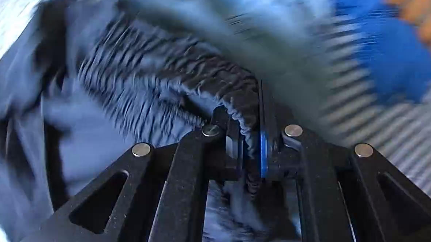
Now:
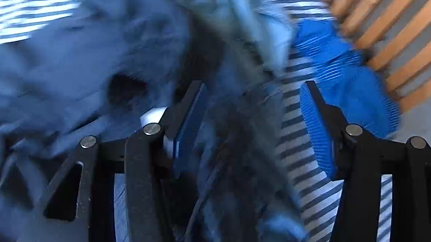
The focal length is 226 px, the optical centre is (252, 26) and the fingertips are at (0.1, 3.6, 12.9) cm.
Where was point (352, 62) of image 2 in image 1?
[389, 14]
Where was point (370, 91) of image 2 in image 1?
[409, 40]
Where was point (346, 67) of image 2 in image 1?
[383, 19]
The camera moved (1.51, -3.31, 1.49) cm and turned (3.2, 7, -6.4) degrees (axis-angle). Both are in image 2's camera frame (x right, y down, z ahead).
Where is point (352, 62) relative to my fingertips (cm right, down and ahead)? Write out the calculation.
Match in image 1: (389, 14)
Lens distortion: too large to triangulate
Depth ≈ 33.4 cm
Right of the camera ≈ 16.2 cm
Down from the camera ≈ 5.8 cm
From the fingertips = (right, down, depth) - fingertips = (16.2, 5.8, 33.4) - (0.1, 3.6, 12.9) = (16.1, 2.2, 20.5) cm
Would the fingertips close on that exact spot? no
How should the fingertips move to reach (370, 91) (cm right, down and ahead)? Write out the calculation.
Match in image 1: (409, 40)
Lens distortion: too large to triangulate
Depth ≈ 30.1 cm
Right of the camera ≈ 18.0 cm
Down from the camera ≈ 10.0 cm
From the fingertips = (right, down, depth) - fingertips = (18.0, 10.0, 30.1) - (0.1, 3.6, 12.9) = (17.9, 6.4, 17.2) cm
Would the fingertips close on that exact spot? no
